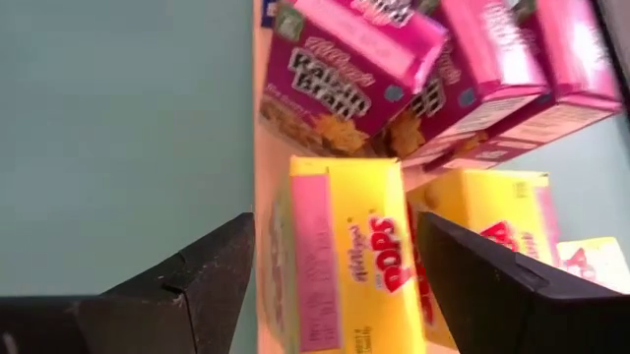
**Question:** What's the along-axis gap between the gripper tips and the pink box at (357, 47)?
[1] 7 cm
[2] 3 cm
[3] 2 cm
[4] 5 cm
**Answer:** 4

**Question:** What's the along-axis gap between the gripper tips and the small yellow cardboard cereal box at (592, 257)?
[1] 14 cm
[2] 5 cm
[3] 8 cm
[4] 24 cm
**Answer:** 1

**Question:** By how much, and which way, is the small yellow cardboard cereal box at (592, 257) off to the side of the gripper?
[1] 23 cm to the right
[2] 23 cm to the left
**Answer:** 1

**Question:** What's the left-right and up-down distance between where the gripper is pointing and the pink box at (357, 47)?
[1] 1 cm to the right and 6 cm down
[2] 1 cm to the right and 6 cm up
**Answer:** 2

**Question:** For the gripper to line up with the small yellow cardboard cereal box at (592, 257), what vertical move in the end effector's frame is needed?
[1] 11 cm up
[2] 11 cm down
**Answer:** 2

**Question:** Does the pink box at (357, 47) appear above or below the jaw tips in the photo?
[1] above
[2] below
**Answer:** 1

